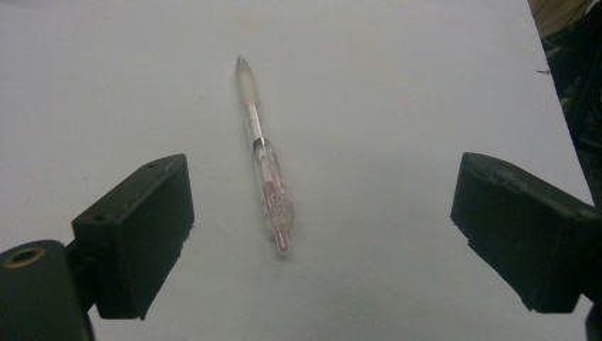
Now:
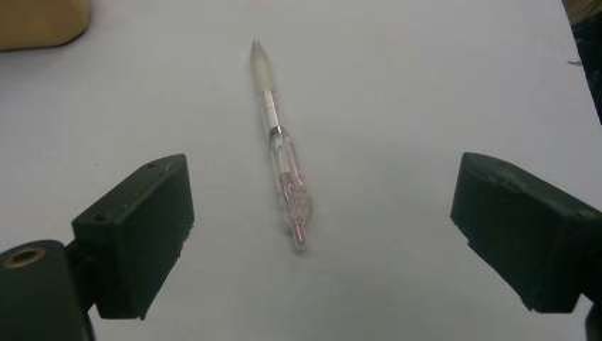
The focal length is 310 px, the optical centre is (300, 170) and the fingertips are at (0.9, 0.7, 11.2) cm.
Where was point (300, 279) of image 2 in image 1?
[283, 283]
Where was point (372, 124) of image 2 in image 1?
[353, 133]
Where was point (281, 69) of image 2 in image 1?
[265, 82]
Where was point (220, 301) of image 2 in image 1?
[206, 307]
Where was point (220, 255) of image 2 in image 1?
[206, 262]
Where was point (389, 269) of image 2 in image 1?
[371, 272]
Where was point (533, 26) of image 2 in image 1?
[505, 37]
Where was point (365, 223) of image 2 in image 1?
[347, 228]
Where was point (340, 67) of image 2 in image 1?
[321, 79]
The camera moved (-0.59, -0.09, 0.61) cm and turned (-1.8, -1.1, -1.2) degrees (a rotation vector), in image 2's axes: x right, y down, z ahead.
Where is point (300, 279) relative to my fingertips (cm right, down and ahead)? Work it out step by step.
In image 1: (283, 283)
Lens distortion: small
With the camera's turn undone = (283, 283) rotated by (1.8, 1.1, 1.2) degrees = (287, 272)
Shift in x = 287 - 300 = -13 px
Pixels from centre = 287 - 300 = -13 px
Depth = (focal length * move right - pixels from centre * move ahead) / shift = (310 * (-0.59) - (-13) * 0.61) / (-13) = (-182.9 - (-7.93)) / (-13) = -174.97 / (-13) = 13.5 cm
Right of the camera = (x - centre x) * depth / focal length = (300 - 300) * 13.5 / 310 = 0.0 cm
Down from the camera = (y - centre y) * depth / focal length = (279 - 170) * 13.5 / 310 = 4.7 cm
Offset = (right, down, depth) - fingertips = (0.0, 4.7, 13.5) - (0.9, 0.7, 11.2) = (-0.9, 4.0, 2.3) cm
If I closed now, would that point be between the fingertips? no
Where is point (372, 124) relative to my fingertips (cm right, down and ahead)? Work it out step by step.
In image 1: (353, 133)
Lens distortion: small
With the camera's turn undone = (353, 133) rotated by (1.8, 1.1, 1.2) degrees = (360, 124)
Shift in x = 360 - 372 = -12 px
Pixels from centre = 360 - 300 = 60 px
Depth = (focal length * move right - pixels from centre * move ahead) / shift = (310 * (-0.59) - 60 * 0.61) / (-12) = (-182.9 - 36.6) / (-12) = -219.5 / (-12) = 18.3 cm
Right of the camera = (x - centre x) * depth / focal length = (372 - 300) * 18.3 / 310 = 4.3 cm
Down from the camera = (y - centre y) * depth / focal length = (124 - 170) * 18.3 / 310 = -2.7 cm
Offset = (right, down, depth) - fingertips = (4.3, -2.7, 18.3) - (0.9, 0.7, 11.2) = (3.4, -3.4, 7.1) cm
If I closed now, would that point be between the fingertips? no
